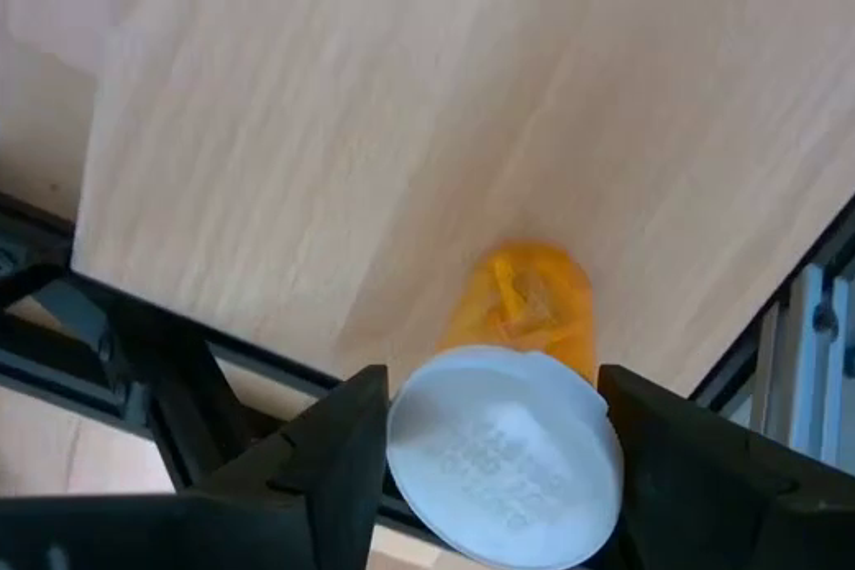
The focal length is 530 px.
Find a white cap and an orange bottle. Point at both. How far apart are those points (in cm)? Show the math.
White cap: at (506, 462), depth ≈ 9.4 cm
Orange bottle: at (524, 309), depth ≈ 13.2 cm
Difference in the image plane ≈ 2.8 cm
Depth difference = 13.2 - 9.4 = 3.8 cm
Distance = √(difference in the image plane² + depth difference²) = √(2.8² + 3.8²) = 4.7 cm
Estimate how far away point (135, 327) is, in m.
0.173
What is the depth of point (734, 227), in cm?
15.0
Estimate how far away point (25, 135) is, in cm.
19.4
